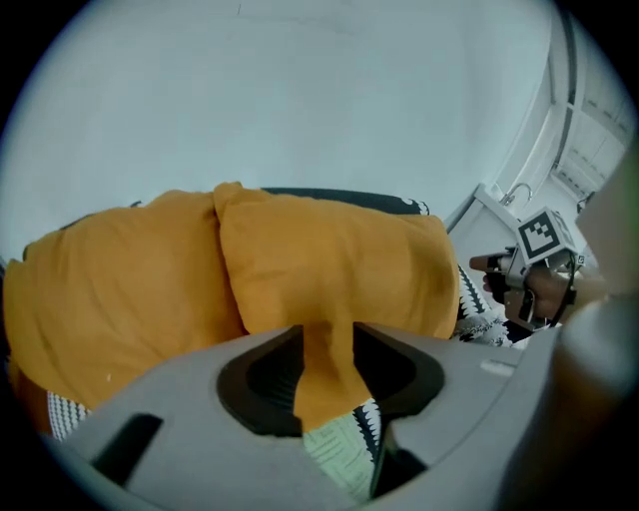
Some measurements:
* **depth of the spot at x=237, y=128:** 7.0 inches
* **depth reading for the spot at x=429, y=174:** 14.5 inches
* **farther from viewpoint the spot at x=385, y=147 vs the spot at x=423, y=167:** the spot at x=423, y=167
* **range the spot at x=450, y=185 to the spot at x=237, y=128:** 25.9 inches
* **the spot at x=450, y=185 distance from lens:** 17.0 inches
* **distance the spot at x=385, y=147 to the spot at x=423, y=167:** 6.3 inches
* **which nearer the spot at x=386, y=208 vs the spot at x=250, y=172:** the spot at x=250, y=172
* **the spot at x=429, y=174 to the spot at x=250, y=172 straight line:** 18.8 inches
